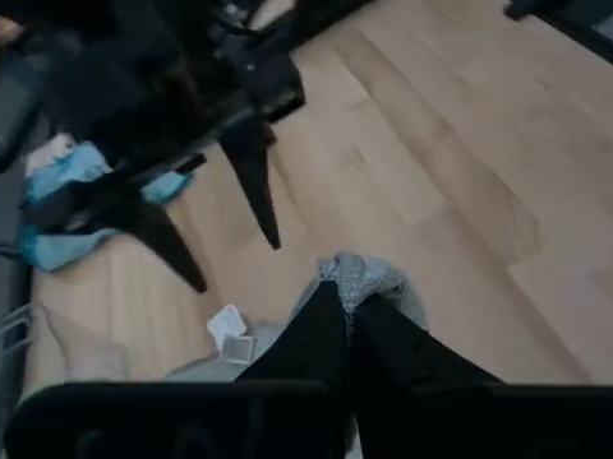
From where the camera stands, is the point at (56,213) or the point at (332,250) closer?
point at (56,213)

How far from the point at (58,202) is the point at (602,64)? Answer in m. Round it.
0.48

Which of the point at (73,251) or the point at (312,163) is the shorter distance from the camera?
point at (312,163)

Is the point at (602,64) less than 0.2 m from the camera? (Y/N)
N

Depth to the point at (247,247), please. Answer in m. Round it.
0.46

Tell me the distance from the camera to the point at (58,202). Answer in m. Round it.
0.24

